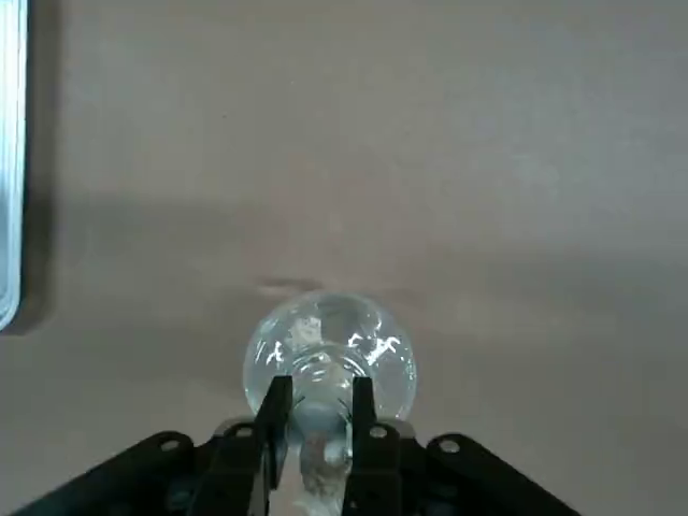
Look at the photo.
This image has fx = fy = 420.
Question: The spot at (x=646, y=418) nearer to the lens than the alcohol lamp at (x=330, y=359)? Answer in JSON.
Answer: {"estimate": false}

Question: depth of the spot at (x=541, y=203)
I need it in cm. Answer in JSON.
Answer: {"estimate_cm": 23.1}

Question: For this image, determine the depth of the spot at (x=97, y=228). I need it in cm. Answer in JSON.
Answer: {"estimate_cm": 22.2}

